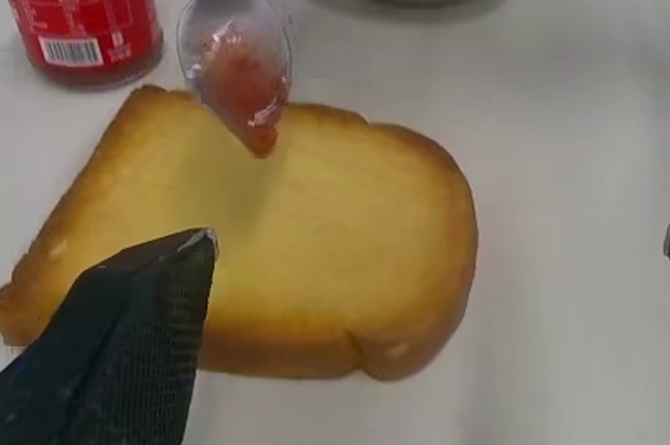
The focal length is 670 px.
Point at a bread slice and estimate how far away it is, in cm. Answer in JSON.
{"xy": [349, 228], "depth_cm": 21.3}
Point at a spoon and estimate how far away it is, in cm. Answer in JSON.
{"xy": [233, 52], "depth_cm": 16.4}
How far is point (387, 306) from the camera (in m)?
0.192
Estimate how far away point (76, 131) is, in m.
0.263
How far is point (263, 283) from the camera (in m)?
0.195
